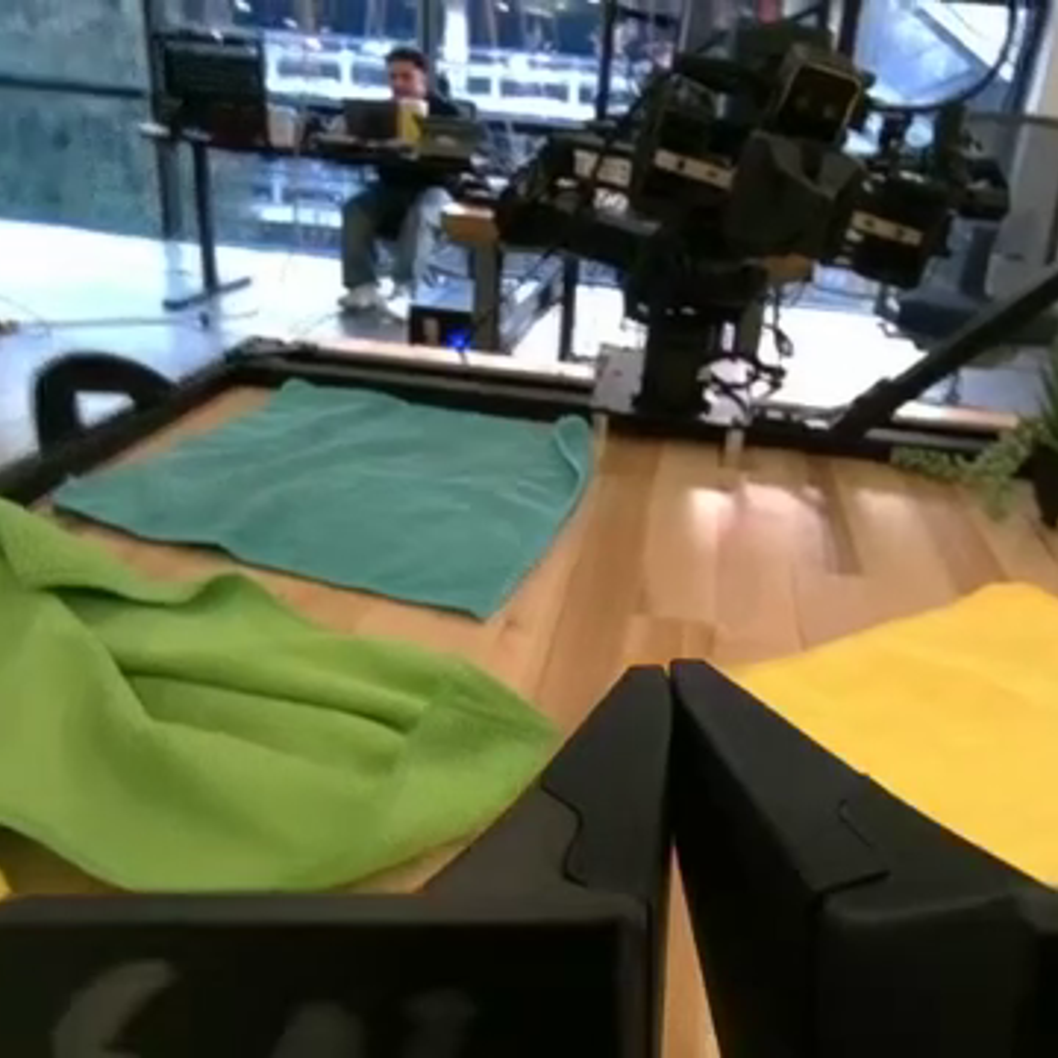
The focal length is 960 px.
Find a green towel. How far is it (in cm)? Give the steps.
Position in the image: (392, 498)
Opposite edges: (120, 464), (563, 521)
Span in pixels = sqrt((563 - 120)^2 + (521 - 464)^2) = 447 px
True span: about 28.9 cm
Distance = focal length * true span / span in pixels = 960 * 28.9 / 447 = 62.1 cm
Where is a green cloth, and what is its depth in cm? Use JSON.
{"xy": [221, 747], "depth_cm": 33.8}
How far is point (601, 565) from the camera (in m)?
0.544
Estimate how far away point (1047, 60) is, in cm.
322.0
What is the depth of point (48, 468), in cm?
58.1
